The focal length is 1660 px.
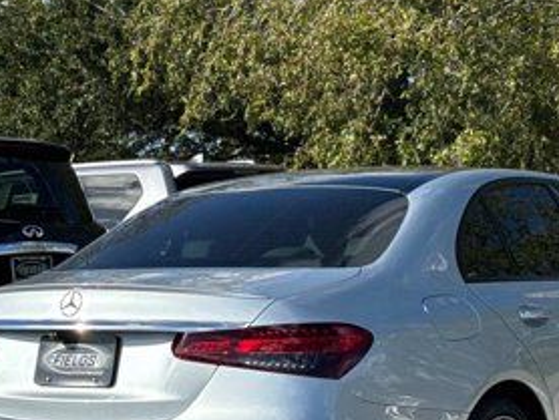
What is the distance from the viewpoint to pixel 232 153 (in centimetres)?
3560

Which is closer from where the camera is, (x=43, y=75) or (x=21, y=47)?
(x=21, y=47)

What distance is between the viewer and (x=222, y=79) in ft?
63.6

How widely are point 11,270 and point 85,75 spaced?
2343cm

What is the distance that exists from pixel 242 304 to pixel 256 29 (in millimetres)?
13256

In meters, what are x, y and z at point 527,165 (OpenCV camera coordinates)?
(2.60, -0.47, 17.26)

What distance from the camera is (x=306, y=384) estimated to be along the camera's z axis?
5437 millimetres

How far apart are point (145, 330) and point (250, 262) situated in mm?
695

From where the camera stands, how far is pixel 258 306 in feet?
18.2

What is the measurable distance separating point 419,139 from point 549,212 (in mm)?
9871

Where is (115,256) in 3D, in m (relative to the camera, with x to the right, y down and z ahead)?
(-0.64, 0.18, 6.55)

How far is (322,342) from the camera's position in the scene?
552 centimetres

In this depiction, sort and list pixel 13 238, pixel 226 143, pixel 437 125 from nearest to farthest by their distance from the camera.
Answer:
1. pixel 13 238
2. pixel 437 125
3. pixel 226 143

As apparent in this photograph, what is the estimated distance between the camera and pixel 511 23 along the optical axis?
1639 cm

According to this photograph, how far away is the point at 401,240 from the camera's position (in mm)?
6159

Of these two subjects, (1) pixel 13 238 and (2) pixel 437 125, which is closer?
(1) pixel 13 238

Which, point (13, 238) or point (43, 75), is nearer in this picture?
point (13, 238)

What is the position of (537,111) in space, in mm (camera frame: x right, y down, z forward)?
(2654, -1014, 16910)

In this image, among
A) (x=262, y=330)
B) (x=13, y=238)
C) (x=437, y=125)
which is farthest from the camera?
(x=437, y=125)

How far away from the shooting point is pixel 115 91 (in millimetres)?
33774

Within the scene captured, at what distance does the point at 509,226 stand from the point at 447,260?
0.67m

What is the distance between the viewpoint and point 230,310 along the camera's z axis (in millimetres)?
5557

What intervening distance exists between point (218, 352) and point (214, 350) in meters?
0.02
